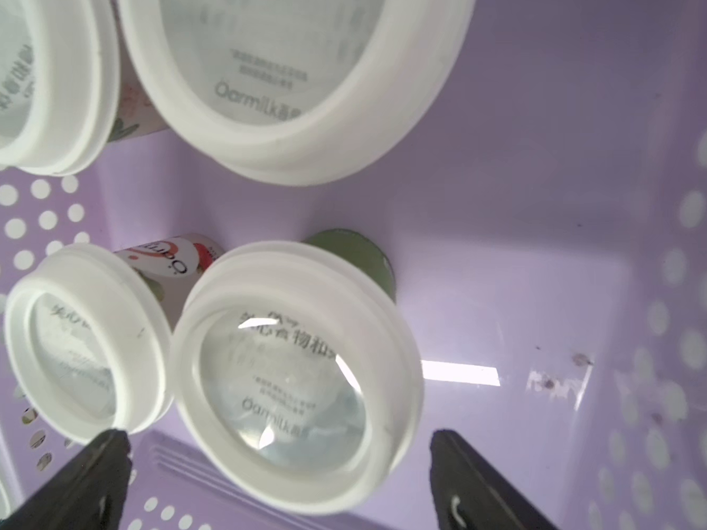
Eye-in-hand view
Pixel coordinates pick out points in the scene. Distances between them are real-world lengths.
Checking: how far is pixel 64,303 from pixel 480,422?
171 mm.
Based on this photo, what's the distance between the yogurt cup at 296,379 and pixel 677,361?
98 mm.
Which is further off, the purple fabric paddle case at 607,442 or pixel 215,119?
I don't see any purple fabric paddle case in this image.
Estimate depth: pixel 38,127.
80 mm.
